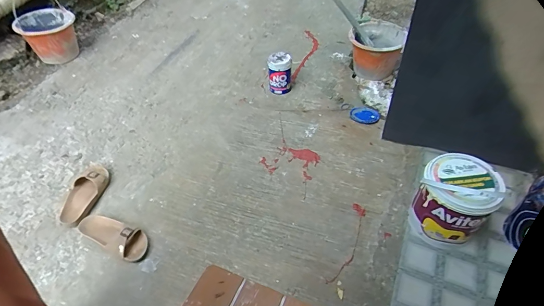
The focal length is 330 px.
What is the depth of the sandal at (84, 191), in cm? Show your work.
Edge pixels: (103, 166), (62, 223)
Actual size ≈ 23.7 cm
Apparent size = √((103 − 62)² + (223 − 166)²) = 70 px
Depth = focal length × actual size ÷ apparent size = 330 × 23.7 ÷ 70 = 111.7 cm
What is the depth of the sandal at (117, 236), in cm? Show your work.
Edge pixels: (84, 217), (145, 254)
Actual size ≈ 21.3 cm
Apparent size = √((145 − 84)² + (254 − 217)²) = 71 px
Depth = focal length × actual size ÷ apparent size = 330 × 21.3 ÷ 71 = 99.0 cm
